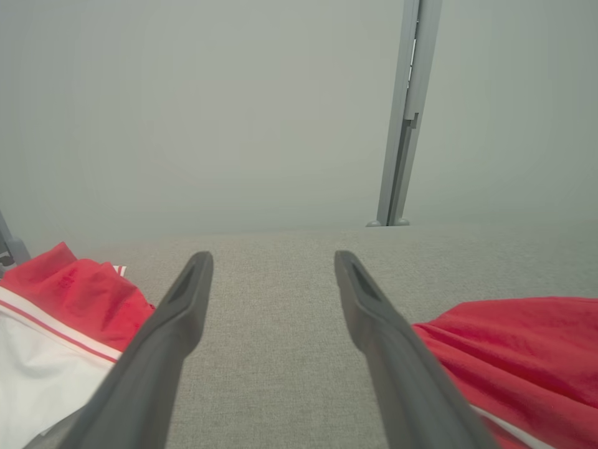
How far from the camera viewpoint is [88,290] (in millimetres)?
261

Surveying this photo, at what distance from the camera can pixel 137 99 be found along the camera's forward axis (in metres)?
0.628

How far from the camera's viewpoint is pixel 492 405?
7.68 inches

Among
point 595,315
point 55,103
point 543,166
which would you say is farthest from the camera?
point 543,166

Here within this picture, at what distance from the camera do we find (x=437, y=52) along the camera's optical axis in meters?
0.661

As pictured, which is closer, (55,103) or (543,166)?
(55,103)

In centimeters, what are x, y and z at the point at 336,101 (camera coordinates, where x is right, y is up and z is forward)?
(8.1, 26.4, 67.8)

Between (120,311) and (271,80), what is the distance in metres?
0.543

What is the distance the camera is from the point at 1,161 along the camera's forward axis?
64.4 centimetres

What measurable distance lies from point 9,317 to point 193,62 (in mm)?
556

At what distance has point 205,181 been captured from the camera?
0.719m

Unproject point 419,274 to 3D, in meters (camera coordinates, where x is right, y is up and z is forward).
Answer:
(0.143, -0.059, 0.371)

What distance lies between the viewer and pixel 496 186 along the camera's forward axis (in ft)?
2.644

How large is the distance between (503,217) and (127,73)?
96.8cm

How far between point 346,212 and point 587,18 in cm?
64.5

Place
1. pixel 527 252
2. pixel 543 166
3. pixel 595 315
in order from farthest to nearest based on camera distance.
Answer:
pixel 543 166
pixel 527 252
pixel 595 315

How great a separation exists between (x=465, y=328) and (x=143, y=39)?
2.321 ft

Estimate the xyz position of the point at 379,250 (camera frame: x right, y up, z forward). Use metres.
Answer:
(0.110, -0.036, 0.427)

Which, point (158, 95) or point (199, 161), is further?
point (199, 161)

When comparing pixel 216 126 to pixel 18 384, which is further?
pixel 216 126

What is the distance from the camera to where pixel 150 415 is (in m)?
0.056

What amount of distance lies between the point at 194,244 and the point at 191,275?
0.375m

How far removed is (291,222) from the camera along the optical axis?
30.97 inches
